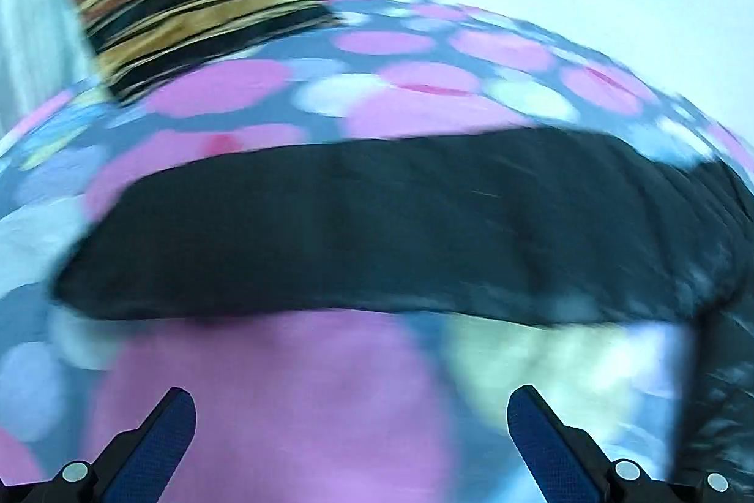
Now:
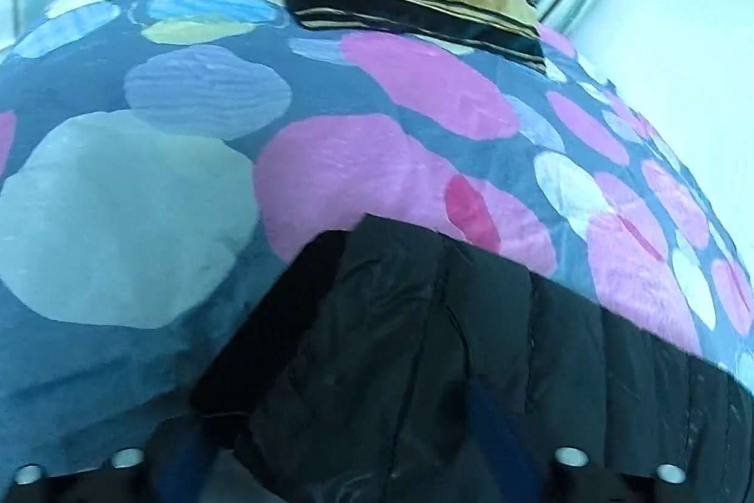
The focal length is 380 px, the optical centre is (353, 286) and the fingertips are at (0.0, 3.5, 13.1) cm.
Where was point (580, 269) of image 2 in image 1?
[323, 134]
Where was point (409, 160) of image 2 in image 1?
[177, 147]
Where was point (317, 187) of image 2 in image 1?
[116, 188]
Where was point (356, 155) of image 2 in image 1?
[140, 161]
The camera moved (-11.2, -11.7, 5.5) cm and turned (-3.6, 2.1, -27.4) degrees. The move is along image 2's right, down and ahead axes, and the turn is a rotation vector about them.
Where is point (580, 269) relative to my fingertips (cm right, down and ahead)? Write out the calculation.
Match in image 1: (323, 134)
Lens distortion: too large to triangulate
Estimated depth: about 21.1 cm
Right of the camera: about 14.5 cm
Down from the camera: about -1.0 cm
From the fingertips = (right, down, depth) - fingertips = (14.5, -1.0, 21.1) - (0.0, 3.5, 13.1) = (14.5, -4.5, 8.0) cm
Between the fingers? no
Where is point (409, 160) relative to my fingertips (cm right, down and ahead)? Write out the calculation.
Match in image 1: (177, 147)
Lens distortion: too large to triangulate
Estimated depth: about 20.4 cm
Right of the camera: about 3.2 cm
Down from the camera: about -7.0 cm
From the fingertips = (right, down, depth) - fingertips = (3.2, -7.0, 20.4) - (0.0, 3.5, 13.1) = (3.2, -10.5, 7.3) cm
Between the fingers? no
